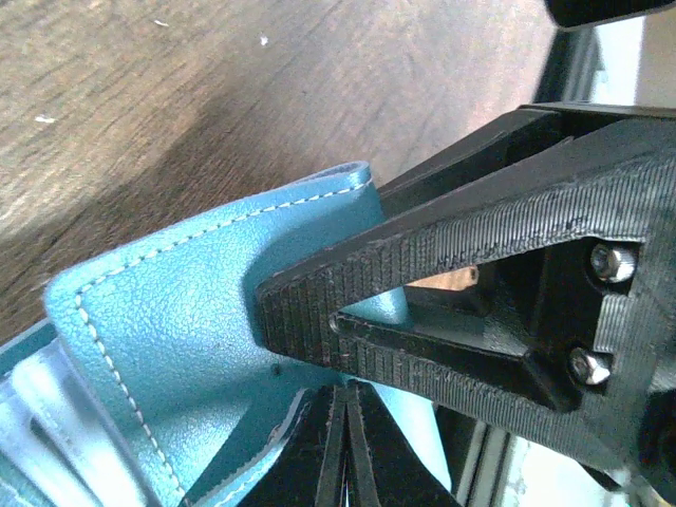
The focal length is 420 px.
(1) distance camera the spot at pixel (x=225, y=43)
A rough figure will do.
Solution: approx. 0.10 metres
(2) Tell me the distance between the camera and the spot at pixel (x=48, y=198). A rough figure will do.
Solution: approx. 0.07 metres
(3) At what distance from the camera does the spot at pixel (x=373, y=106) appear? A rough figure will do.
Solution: approx. 0.14 metres
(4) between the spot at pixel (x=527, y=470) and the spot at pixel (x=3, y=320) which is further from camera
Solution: the spot at pixel (x=527, y=470)
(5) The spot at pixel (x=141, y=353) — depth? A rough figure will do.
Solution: approx. 0.07 metres
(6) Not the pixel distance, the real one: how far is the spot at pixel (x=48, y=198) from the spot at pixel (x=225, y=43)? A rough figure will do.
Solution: approx. 0.05 metres
